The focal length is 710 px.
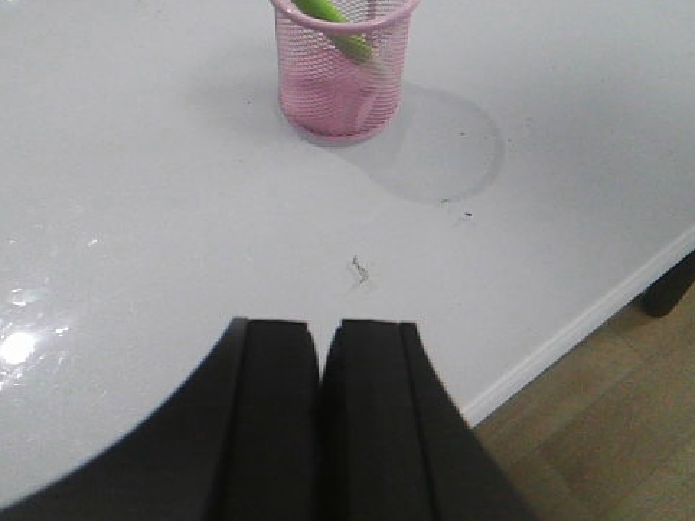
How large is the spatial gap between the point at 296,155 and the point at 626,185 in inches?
7.99

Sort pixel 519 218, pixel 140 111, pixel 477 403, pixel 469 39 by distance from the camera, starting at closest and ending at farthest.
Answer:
1. pixel 477 403
2. pixel 519 218
3. pixel 140 111
4. pixel 469 39

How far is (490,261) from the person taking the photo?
0.407m

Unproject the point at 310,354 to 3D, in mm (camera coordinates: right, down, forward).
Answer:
(-6, 14, 107)

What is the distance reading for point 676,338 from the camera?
1.238m

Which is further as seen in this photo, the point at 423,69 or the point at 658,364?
the point at 658,364

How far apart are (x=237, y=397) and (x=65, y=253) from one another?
0.342 meters

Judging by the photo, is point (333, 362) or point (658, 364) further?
point (658, 364)

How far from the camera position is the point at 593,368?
47.45 inches

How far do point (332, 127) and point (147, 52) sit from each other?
149 mm

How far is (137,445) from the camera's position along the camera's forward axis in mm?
80

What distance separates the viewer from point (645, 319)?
1251 millimetres

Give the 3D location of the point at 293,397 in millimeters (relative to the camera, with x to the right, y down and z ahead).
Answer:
(-7, 18, 95)

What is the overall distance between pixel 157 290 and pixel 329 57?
0.160 m

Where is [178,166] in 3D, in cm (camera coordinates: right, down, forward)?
(-10.5, -5.8, 43.3)

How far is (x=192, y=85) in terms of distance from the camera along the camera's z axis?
1.530 feet

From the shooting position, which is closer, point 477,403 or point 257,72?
point 477,403

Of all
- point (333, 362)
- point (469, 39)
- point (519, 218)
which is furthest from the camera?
point (469, 39)

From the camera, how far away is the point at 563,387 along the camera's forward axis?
1188 mm

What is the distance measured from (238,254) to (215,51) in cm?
16.5

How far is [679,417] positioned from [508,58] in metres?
0.889

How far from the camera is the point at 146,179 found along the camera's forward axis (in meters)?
0.428

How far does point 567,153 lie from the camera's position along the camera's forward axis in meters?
0.448
